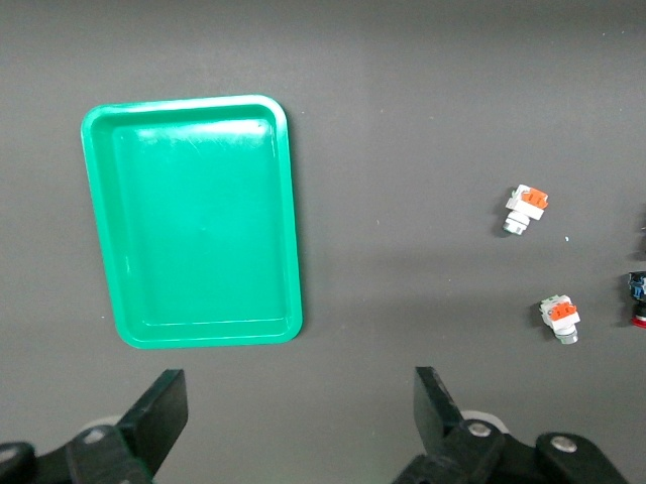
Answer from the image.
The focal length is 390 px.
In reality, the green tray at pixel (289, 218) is 10.4 in wide.
